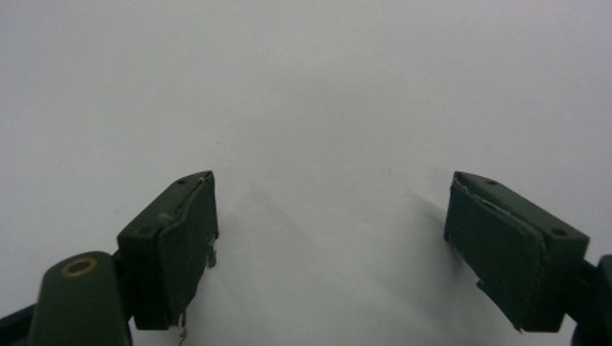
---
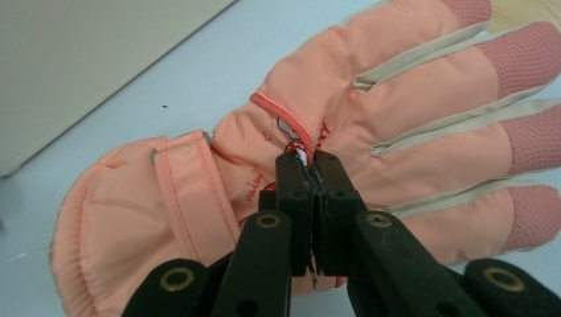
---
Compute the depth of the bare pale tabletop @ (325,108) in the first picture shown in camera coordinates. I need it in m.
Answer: 0.134 m
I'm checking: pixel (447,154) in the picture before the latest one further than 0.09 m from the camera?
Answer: Yes
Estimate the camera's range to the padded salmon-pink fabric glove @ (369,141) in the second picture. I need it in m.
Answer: 0.111 m
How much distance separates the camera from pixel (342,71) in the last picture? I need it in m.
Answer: 0.128 m
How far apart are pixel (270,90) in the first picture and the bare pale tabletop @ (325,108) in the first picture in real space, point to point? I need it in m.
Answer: 0.026 m
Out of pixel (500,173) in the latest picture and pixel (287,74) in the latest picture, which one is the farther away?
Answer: Pixel (287,74) in the latest picture
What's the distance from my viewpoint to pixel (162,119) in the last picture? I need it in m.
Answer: 0.183 m
